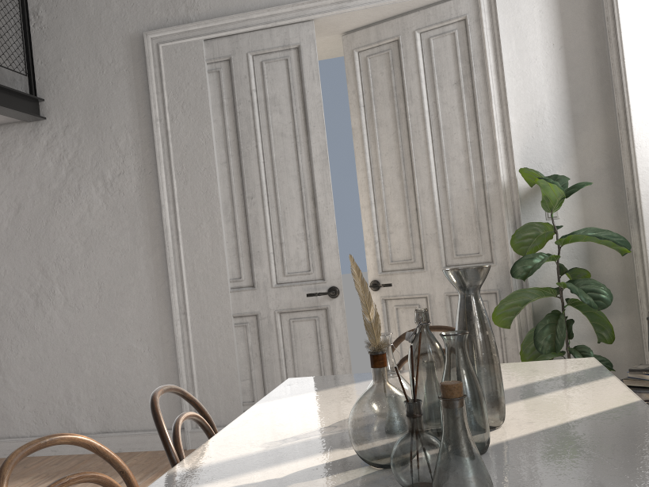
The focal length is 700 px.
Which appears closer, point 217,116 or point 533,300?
point 533,300

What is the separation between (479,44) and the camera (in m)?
4.52

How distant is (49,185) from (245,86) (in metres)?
1.63

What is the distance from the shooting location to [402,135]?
16.0 ft

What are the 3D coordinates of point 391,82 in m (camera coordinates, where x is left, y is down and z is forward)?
(-0.47, -1.11, 4.90)

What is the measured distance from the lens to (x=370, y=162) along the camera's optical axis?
5.03 meters

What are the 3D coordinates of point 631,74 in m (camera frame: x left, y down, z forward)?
(-1.71, -0.94, 3.98)

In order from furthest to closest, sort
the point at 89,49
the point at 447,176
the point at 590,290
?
1. the point at 89,49
2. the point at 447,176
3. the point at 590,290

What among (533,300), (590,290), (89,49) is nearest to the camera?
(590,290)

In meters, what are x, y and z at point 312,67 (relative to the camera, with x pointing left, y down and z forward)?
(0.08, -1.18, 4.73)

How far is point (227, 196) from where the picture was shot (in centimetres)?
486

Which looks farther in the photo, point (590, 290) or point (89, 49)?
point (89, 49)

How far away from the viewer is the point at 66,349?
16.6 ft

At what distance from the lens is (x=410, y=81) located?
4798 millimetres

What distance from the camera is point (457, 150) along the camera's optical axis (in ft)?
15.3

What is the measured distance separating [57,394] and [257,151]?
2305 millimetres

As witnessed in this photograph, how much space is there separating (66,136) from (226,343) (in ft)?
6.28

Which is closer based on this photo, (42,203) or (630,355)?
(630,355)

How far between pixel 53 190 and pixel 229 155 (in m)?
1.36

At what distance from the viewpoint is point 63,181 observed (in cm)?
507

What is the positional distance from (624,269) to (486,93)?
54.1 inches

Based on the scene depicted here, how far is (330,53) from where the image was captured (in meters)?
5.58

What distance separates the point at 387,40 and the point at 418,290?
1.74 meters
